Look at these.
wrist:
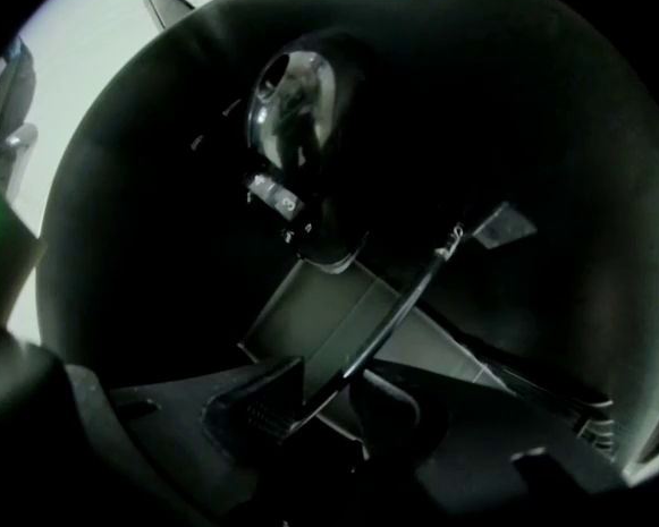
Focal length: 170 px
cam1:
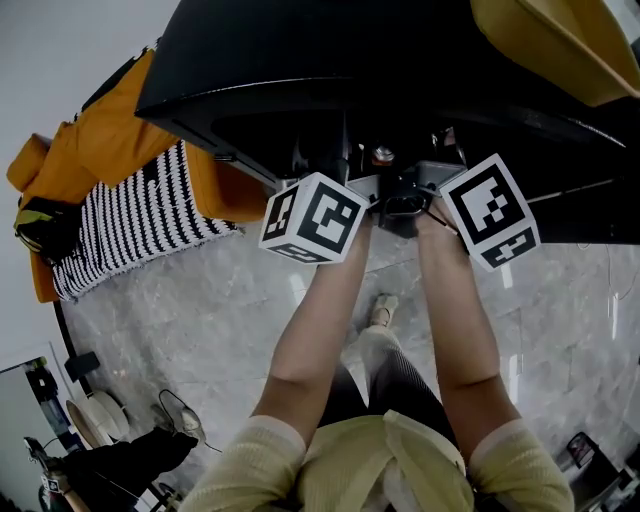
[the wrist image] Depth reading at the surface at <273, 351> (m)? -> 0.28
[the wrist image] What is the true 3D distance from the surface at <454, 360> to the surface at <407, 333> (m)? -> 0.11
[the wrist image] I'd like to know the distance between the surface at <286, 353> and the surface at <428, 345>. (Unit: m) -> 0.25
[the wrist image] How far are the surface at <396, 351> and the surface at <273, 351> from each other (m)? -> 0.22
